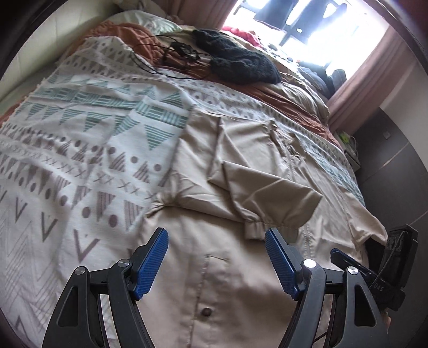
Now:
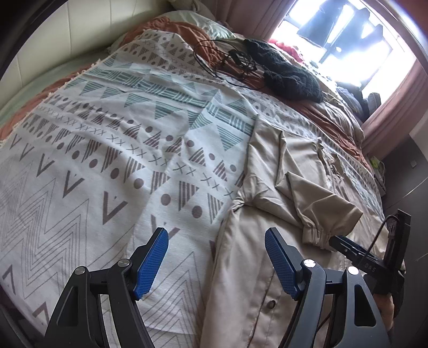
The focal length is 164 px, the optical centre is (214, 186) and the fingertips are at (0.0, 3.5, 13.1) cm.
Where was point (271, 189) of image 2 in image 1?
[199, 185]
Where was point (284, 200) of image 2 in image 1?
[220, 193]
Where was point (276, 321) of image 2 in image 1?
[218, 329]
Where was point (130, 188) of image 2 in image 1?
[58, 205]
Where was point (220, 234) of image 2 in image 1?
[134, 241]
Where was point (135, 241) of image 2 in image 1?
[63, 255]
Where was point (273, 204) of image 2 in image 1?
[200, 201]
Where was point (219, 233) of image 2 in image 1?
[134, 241]
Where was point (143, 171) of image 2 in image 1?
[69, 187]
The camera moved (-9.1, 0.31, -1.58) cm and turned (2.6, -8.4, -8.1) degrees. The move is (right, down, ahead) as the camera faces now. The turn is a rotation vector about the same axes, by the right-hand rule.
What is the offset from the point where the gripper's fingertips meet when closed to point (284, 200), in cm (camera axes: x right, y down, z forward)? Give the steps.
Same point in image 1: (220, 193)
Lens distortion: too large to triangulate
Depth ≈ 30.8 cm
Right of the camera ≈ 14.0 cm
Down from the camera ≈ 2.7 cm
From the fingertips = (right, down, depth) - fingertips = (14.0, 2.7, 30.8) - (0.0, 3.5, 13.1) = (14.0, -0.8, 17.7) cm
Between the fingers? no
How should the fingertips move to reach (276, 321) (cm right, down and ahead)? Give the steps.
Same point in image 1: (218, 329)
Lens distortion: too large to triangulate
Depth ≈ 16.8 cm
Right of the camera ≈ 9.0 cm
Down from the camera ≈ 19.9 cm
From the fingertips = (right, down, depth) - fingertips = (9.0, 19.9, 16.8) - (0.0, 3.5, 13.1) = (9.0, 16.4, 3.7) cm
Between the fingers? no
